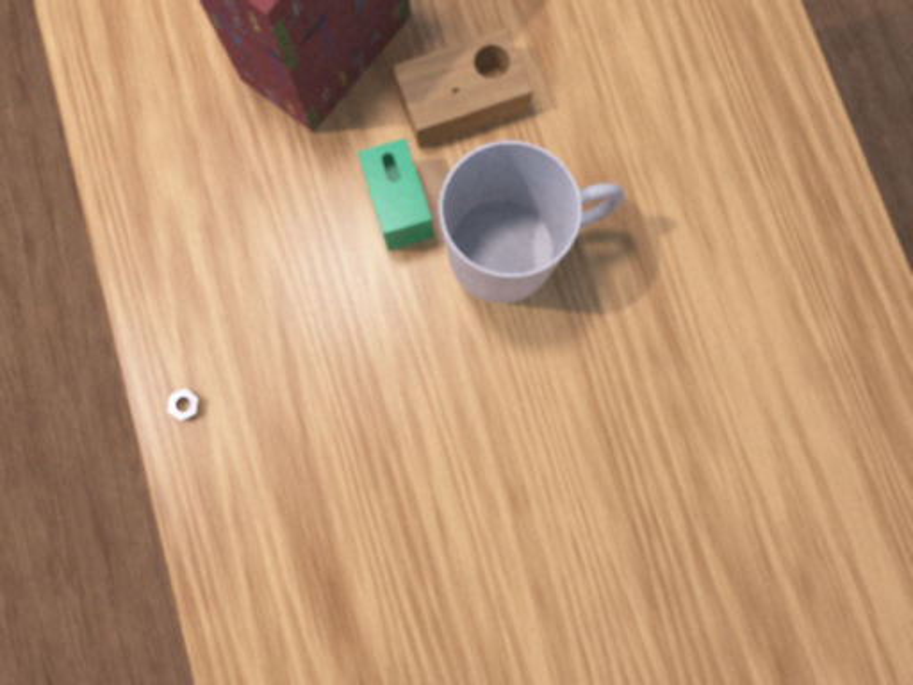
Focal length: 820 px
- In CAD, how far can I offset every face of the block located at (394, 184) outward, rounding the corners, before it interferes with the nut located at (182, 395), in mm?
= 176
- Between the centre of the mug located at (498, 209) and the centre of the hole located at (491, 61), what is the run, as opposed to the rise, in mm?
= 137
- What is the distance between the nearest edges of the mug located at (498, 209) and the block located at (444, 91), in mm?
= 57
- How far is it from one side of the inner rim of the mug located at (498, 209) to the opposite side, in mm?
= 87
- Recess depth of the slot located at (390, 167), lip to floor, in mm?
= 17
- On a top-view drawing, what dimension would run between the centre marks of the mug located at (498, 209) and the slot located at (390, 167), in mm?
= 95
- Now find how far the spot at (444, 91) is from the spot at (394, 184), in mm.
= 85
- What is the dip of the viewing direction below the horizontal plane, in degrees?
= 80
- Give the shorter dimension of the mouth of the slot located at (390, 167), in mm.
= 9
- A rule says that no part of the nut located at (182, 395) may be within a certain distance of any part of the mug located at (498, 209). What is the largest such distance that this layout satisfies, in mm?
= 207
